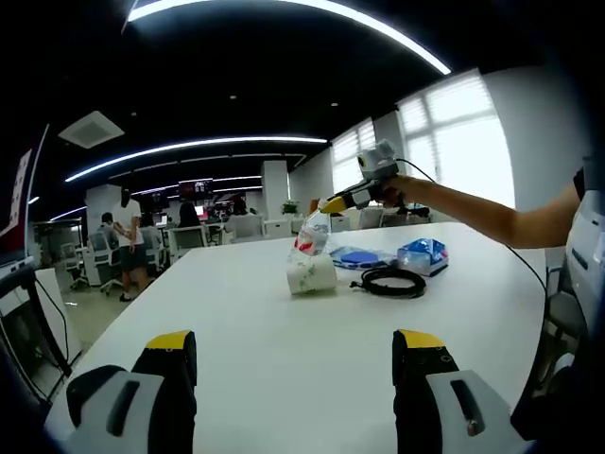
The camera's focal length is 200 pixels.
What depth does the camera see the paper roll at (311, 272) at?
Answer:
34.0 cm
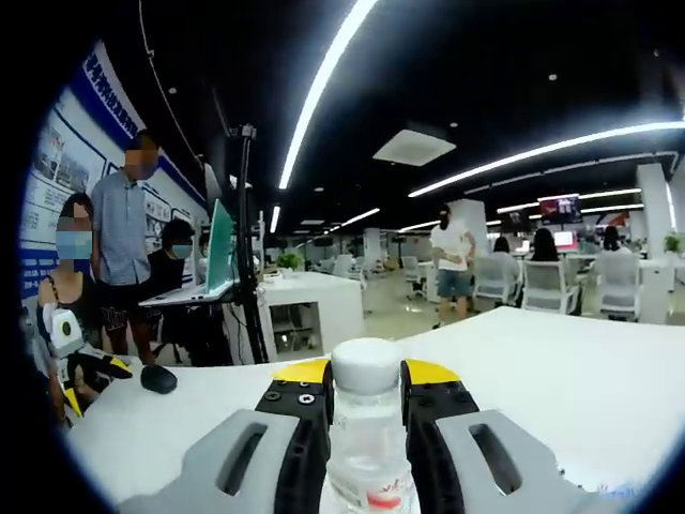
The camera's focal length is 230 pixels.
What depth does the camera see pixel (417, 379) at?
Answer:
8.5 cm
